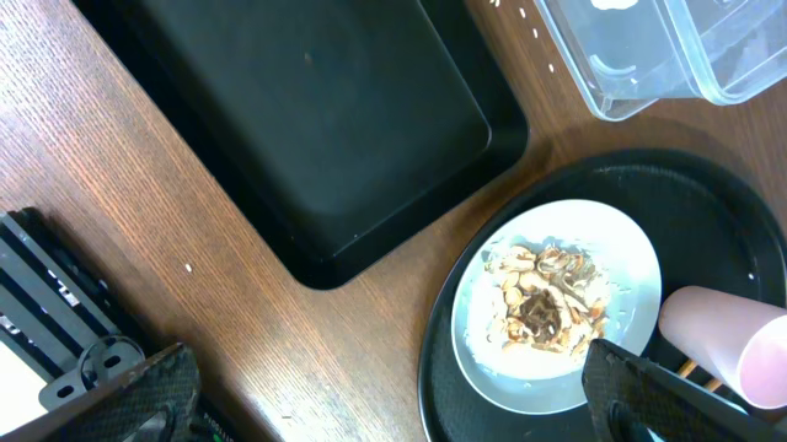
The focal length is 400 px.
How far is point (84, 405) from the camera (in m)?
0.064
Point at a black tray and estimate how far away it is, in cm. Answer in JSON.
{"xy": [337, 103], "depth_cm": 28.2}
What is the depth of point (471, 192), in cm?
28.6
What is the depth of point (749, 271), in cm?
37.5
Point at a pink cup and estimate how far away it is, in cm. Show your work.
Position in the image: (722, 327)
Edge pixels: (718, 378), (739, 297)
Apparent size = √((739 − 718)² + (378 − 297)²) = 84 px
Real size ≈ 6.7 cm
Depth = focal length × real size / apparent size = 400 × 6.7 / 84 = 31.9 cm
